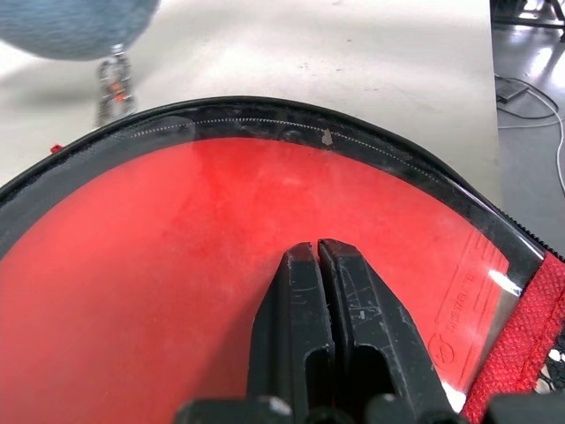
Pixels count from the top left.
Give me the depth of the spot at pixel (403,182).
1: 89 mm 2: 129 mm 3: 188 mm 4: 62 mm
2
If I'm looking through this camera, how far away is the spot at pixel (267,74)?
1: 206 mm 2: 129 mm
1
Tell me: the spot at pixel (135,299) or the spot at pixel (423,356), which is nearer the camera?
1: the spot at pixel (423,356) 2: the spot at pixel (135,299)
1
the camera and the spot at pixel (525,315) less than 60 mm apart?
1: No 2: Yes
1
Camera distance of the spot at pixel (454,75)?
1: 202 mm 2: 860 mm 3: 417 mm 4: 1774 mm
1
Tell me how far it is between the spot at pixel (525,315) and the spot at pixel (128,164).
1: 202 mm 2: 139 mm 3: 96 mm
2
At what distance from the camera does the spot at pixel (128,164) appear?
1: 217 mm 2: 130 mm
2
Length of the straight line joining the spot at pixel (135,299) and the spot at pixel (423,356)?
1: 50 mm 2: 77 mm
2
